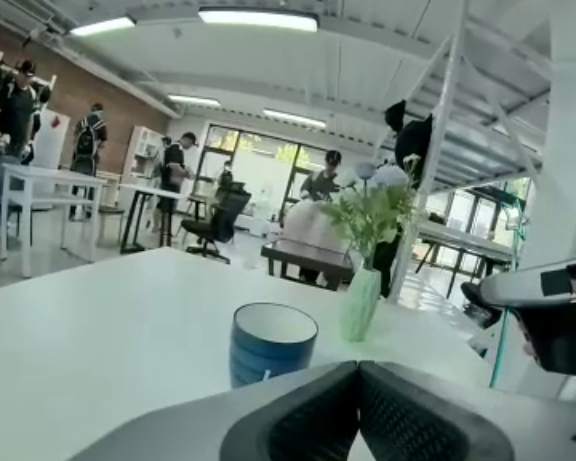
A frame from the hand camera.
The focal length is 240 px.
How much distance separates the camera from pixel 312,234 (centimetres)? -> about 246 cm
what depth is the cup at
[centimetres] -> about 19 cm
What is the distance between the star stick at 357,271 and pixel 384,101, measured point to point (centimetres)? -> not in view
